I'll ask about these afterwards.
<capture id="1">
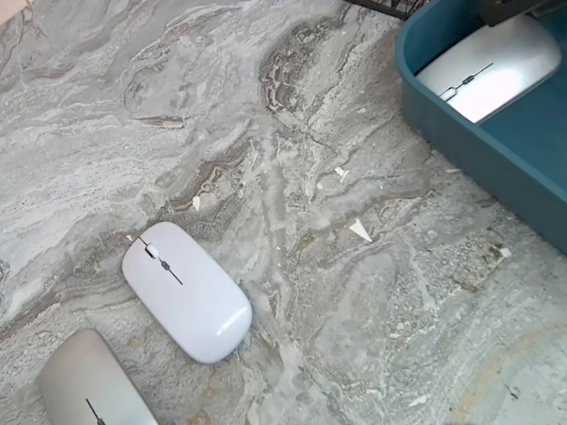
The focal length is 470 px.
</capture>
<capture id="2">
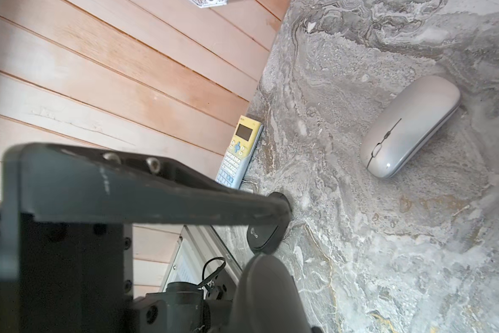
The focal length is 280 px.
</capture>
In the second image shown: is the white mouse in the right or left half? Right
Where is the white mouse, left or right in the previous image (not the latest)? Left
